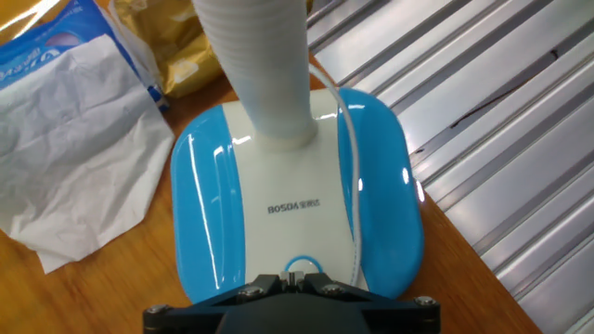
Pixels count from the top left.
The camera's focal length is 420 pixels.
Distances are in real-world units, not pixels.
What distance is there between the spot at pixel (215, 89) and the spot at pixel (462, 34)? My estimate is 0.203 m.
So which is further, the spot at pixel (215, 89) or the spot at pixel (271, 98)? The spot at pixel (215, 89) is the farther one.
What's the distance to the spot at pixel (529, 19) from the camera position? Roughly 0.340 m.
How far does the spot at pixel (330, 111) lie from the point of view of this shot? 0.293 m from the camera.
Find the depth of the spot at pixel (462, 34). That's 0.339 m.
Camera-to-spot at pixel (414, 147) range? 0.323 m, roughly.
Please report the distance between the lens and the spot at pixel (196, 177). Close to 0.291 m.
